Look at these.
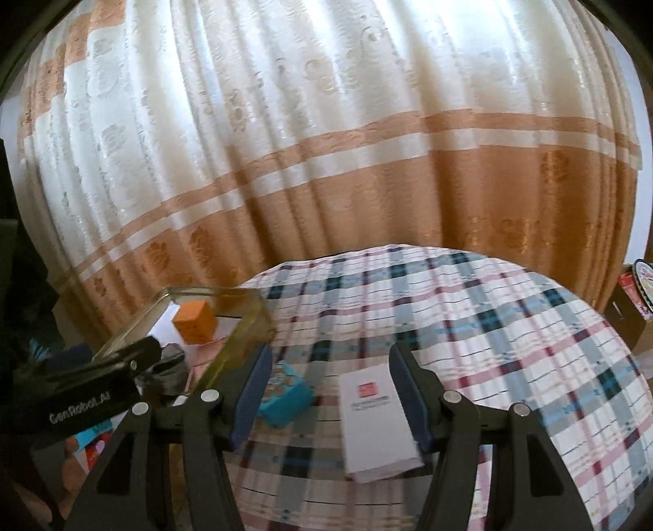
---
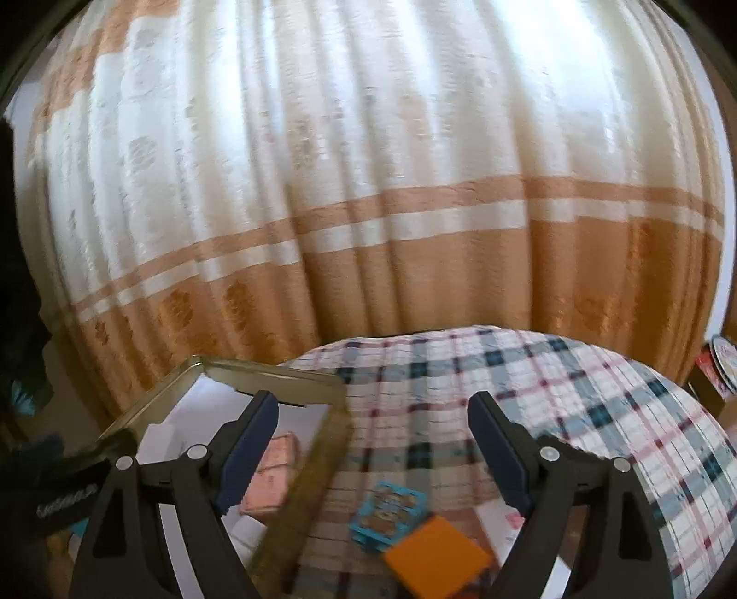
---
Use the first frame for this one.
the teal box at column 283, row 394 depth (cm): 16
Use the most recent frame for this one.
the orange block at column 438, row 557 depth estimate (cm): 10
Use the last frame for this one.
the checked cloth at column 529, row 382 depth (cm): 23
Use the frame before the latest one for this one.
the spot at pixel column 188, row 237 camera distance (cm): 44
